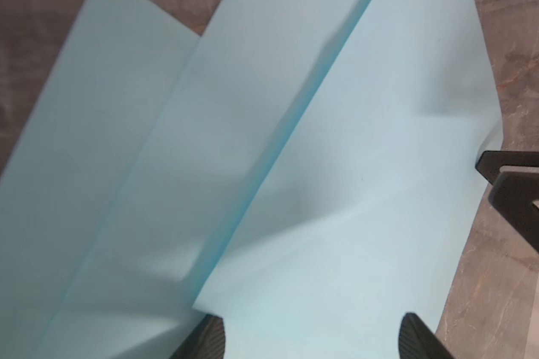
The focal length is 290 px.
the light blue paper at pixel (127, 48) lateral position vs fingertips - 43 millimetres to the left
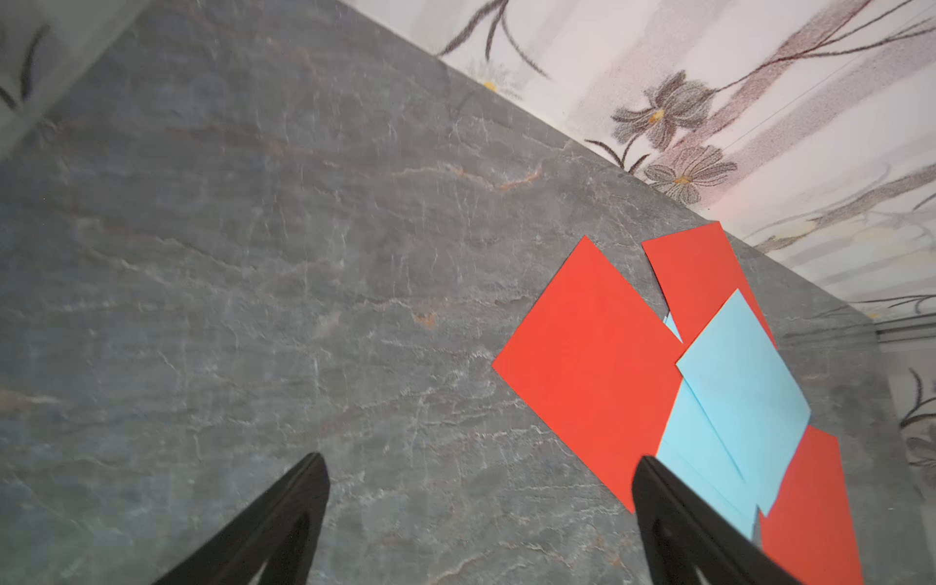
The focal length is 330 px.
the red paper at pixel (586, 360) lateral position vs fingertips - 114 millimetres to the right
